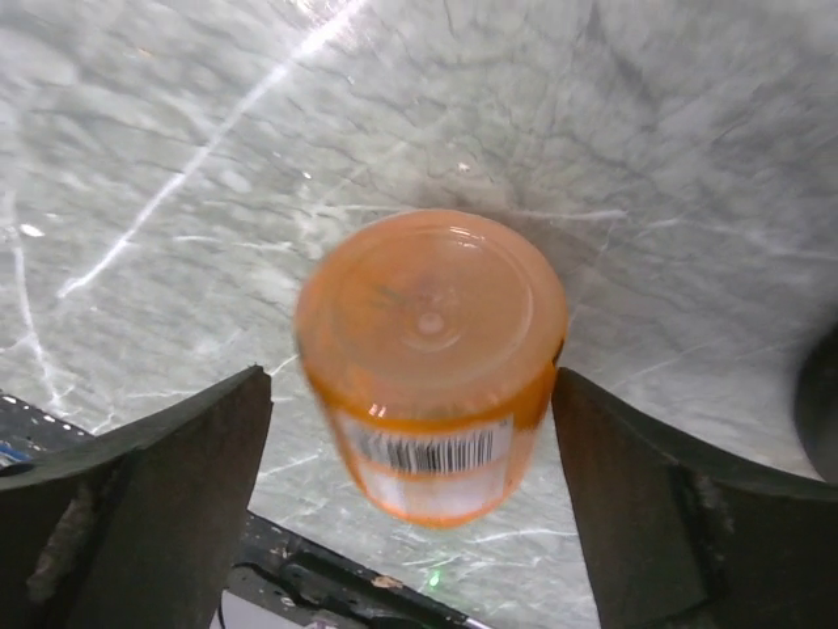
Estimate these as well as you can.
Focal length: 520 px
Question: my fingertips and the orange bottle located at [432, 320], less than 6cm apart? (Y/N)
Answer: Y

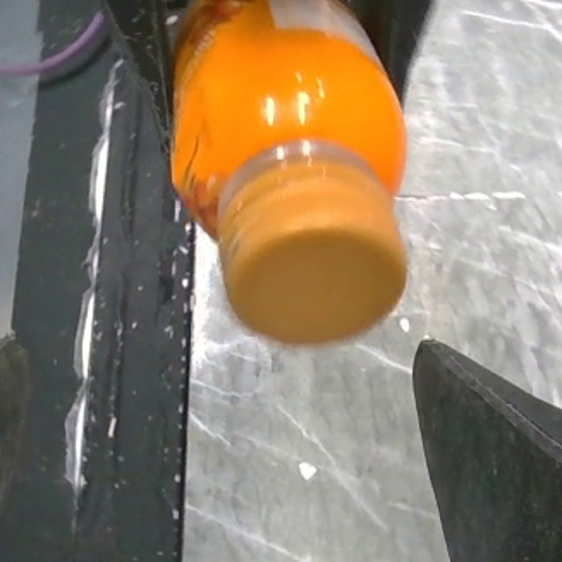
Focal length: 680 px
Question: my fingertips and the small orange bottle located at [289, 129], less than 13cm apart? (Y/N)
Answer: Y

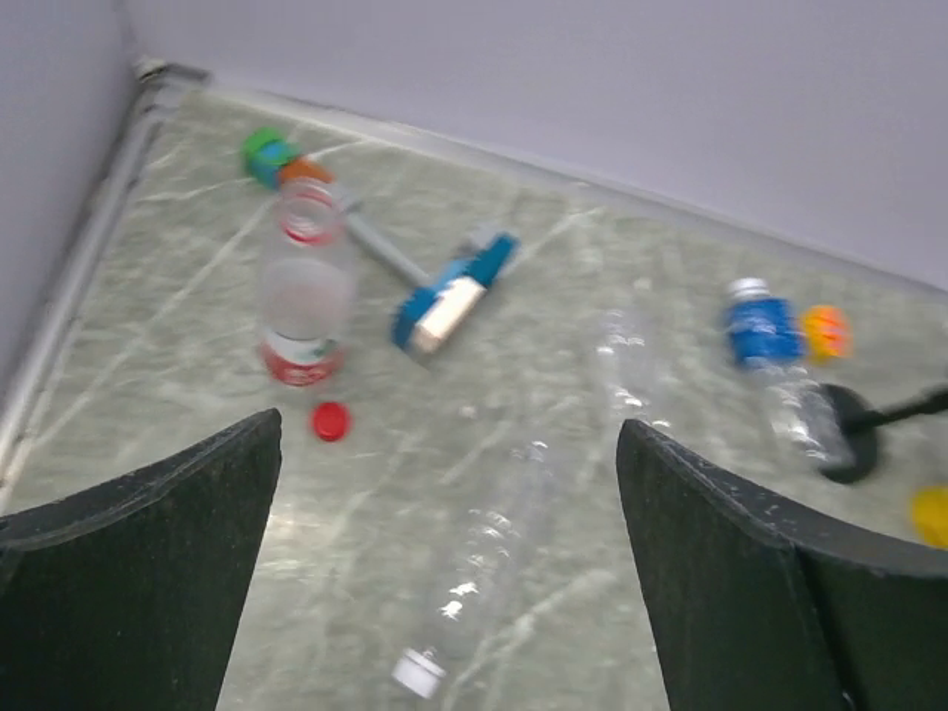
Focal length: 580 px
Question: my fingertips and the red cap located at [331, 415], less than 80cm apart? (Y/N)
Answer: Y

